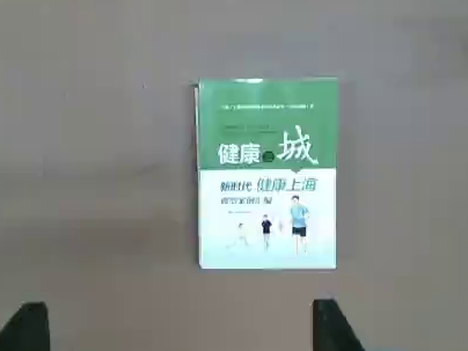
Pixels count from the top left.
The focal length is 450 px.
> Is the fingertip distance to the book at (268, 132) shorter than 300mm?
no
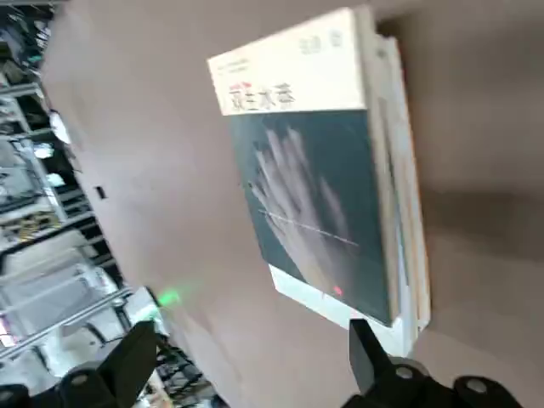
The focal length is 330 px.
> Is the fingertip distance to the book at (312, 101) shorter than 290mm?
yes
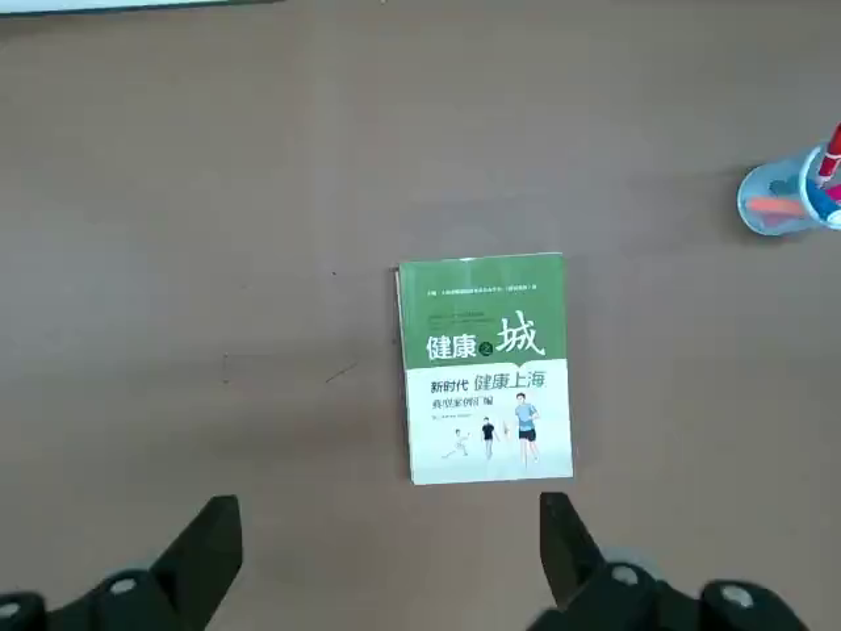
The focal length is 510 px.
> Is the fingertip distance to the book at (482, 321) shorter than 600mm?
yes
